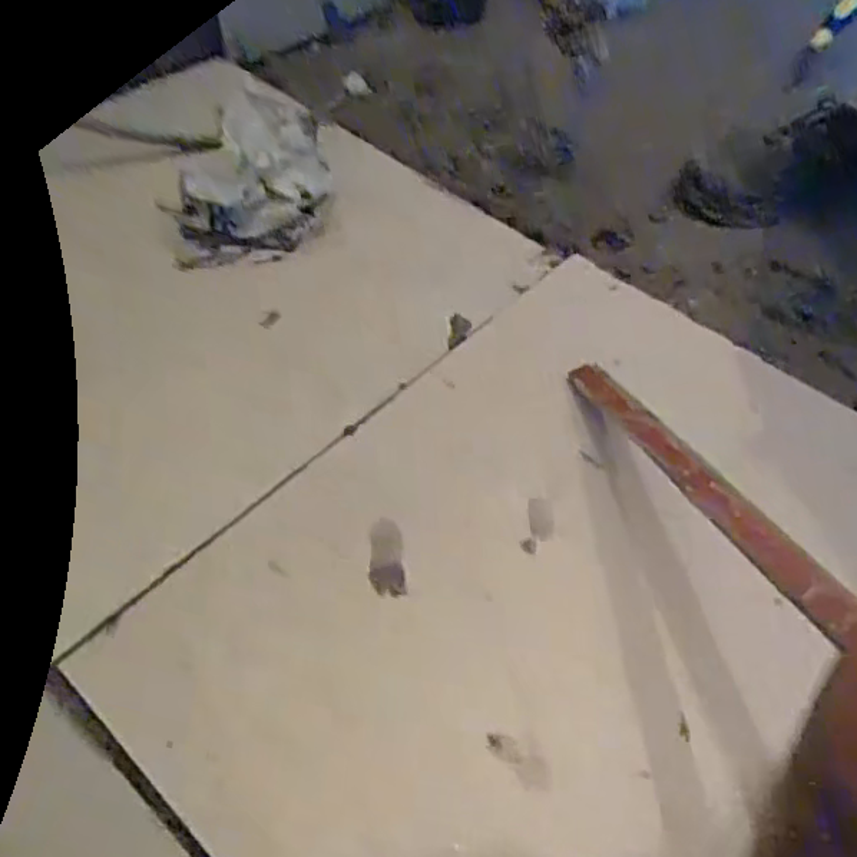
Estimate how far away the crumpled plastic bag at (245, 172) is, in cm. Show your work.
Opposite edges: (245, 86), (244, 257)
Real size ≈ 17.0 cm
Size in the image = √((245 - 244)² + (257 - 86)²) = 171 px
Focal length ≈ 800 px
Depth = focal length × real size / size in the image = 800 × 17.0 / 171 = 79.5 cm
